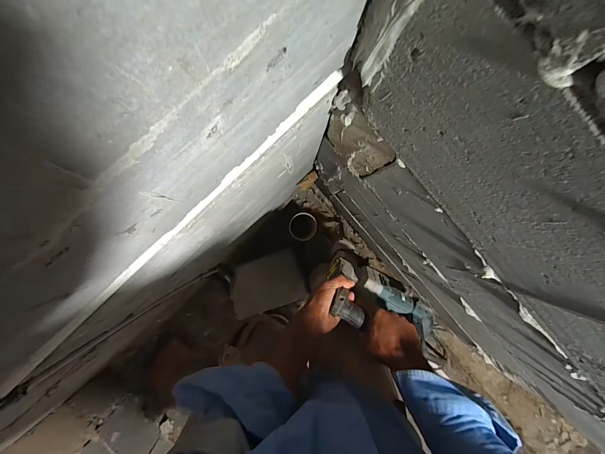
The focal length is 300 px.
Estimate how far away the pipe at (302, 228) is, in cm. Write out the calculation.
Opposite edges: (302, 211), (302, 241)
Real span ≈ 11.2 cm
Span in pixels = 241 - 211 = 30 px
Depth = focal length * real span / span in pixels = 300 * 11.2 / 30 = 112.0 cm
